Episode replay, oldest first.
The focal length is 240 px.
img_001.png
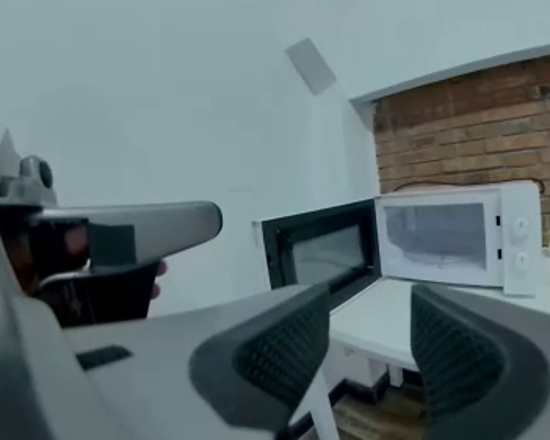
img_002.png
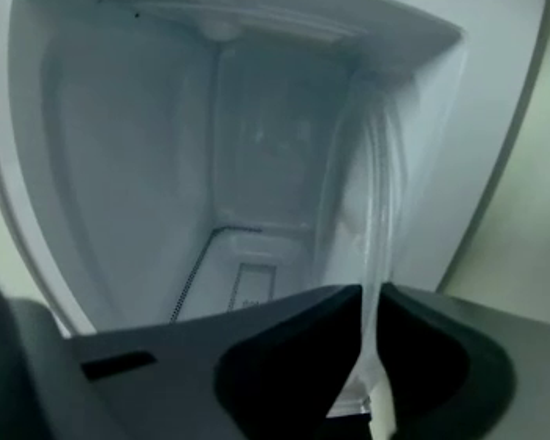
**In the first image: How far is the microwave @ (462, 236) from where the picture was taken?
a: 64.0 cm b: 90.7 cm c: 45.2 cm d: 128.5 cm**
a

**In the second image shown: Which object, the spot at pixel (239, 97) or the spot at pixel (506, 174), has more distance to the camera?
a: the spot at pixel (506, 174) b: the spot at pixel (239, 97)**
b

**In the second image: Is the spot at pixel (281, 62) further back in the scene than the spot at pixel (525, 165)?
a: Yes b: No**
a

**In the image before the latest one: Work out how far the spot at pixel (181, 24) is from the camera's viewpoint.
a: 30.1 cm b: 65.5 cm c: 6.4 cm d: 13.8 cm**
b

